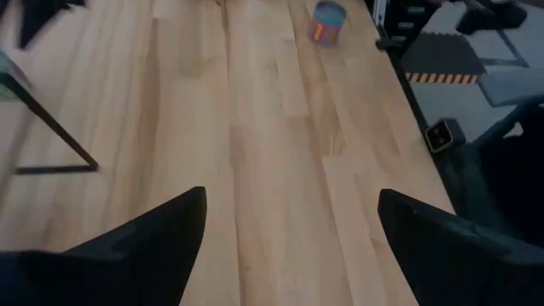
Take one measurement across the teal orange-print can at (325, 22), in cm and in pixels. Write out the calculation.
True size ≈ 5.8 cm
Edges: (313, 18), (341, 28)
Size in the image = sqrt((341 - 313)^2 + (28 - 18)^2) = 30 px
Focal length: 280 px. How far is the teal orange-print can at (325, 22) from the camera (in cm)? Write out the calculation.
Distance = focal length * true size / size in the image = 280 * 5.8 / 30 = 54.1 cm
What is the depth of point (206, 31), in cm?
53.4
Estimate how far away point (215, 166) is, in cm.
40.2
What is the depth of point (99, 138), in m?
0.396
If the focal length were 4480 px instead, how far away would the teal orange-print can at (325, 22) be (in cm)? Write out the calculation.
Distance = focal length * true size / size in the image = 4480 * 5.8 / 30 = 866.1 cm
